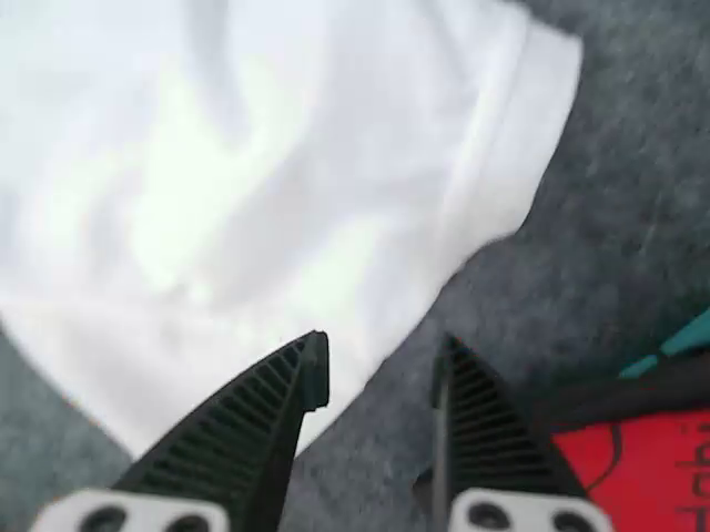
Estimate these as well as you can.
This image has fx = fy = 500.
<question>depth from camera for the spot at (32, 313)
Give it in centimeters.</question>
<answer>~19.6 cm.</answer>
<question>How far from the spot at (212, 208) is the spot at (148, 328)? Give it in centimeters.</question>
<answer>~5.7 cm.</answer>
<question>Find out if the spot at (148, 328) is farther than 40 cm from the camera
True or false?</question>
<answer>False.</answer>
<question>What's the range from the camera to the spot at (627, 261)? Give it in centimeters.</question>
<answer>~19.8 cm.</answer>
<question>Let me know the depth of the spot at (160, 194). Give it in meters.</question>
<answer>~0.181 m.</answer>
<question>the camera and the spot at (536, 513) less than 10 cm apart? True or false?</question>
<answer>True.</answer>
